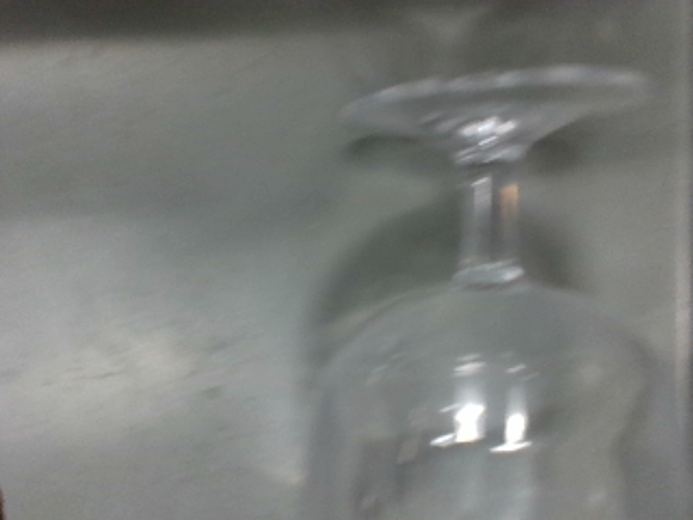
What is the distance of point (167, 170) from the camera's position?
0.553ft

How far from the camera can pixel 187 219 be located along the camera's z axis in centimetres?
17.2

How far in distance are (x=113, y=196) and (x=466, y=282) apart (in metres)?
0.099

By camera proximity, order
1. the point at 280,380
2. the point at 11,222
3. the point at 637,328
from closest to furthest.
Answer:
the point at 11,222 < the point at 280,380 < the point at 637,328

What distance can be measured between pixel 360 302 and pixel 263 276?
0.029m

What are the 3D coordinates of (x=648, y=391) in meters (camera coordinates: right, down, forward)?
(0.093, 0.042, 0.214)

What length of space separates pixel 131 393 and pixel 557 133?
139 millimetres

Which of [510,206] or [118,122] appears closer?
[118,122]

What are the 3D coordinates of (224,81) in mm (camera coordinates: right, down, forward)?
(-34, -45, 169)

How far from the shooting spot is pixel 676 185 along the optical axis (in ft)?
0.671

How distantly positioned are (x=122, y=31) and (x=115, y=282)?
62 millimetres

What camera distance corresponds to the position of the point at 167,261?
17.2 centimetres

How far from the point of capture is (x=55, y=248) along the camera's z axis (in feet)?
0.541

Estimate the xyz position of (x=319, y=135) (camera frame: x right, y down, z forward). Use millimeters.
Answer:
(-10, -33, 177)

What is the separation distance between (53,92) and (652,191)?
16.9 cm

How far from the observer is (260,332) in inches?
7.12

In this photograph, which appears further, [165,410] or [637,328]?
[637,328]

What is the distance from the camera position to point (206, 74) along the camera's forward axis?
16.8cm

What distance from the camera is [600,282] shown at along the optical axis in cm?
20.3

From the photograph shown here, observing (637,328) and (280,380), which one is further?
(637,328)

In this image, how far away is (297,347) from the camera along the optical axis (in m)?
0.184

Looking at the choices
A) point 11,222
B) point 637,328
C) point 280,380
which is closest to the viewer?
point 11,222

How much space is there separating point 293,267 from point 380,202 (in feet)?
0.098
